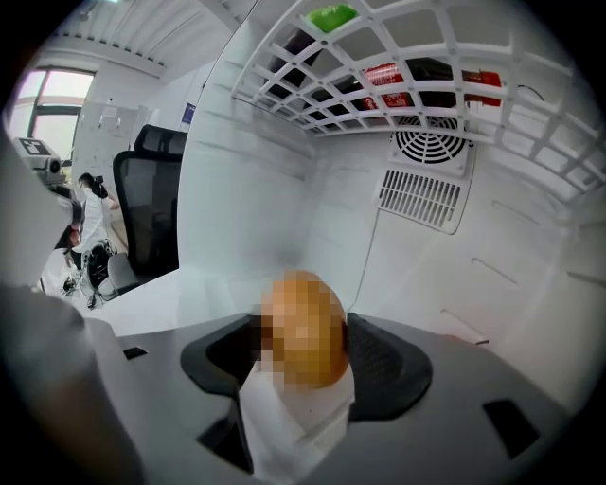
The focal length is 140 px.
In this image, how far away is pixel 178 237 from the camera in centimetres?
16.3

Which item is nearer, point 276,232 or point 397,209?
point 397,209

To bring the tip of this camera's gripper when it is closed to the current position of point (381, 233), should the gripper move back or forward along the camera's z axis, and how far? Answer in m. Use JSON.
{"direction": "forward", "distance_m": 0.052}

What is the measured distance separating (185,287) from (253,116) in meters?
0.252

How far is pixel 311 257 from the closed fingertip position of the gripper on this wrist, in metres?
0.146

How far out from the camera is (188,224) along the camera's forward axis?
0.164 m

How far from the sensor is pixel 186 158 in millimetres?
131

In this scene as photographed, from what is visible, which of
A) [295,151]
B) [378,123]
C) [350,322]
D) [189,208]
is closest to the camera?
[350,322]

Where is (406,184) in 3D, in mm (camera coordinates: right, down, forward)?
(113, -64, 133)

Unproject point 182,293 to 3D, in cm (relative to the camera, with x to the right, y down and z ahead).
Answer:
(-16.6, 6.9, 15.4)

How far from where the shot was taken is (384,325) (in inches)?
2.62

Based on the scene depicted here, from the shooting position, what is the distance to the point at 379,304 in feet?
0.503

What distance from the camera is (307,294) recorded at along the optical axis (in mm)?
96

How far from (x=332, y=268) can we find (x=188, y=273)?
217 mm

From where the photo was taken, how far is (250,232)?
0.217m

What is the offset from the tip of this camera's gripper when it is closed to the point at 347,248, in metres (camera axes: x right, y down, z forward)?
(0.066, -0.044, 0.088)

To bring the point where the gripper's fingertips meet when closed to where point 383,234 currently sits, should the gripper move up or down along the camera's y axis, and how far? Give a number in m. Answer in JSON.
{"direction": "up", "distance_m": 0.062}

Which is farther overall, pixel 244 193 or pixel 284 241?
pixel 284 241

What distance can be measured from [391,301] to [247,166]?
251 mm

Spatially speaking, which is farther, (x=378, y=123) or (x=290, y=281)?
(x=378, y=123)

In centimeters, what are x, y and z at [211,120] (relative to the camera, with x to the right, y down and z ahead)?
(-11.4, -14.9, 12.6)

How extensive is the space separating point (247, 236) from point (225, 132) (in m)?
0.151

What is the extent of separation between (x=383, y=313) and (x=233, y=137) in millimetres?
287

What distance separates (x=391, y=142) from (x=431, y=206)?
0.297ft

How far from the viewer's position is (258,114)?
15.1 cm

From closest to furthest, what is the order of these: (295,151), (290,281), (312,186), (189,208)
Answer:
(290,281) < (189,208) < (295,151) < (312,186)

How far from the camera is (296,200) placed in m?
0.244
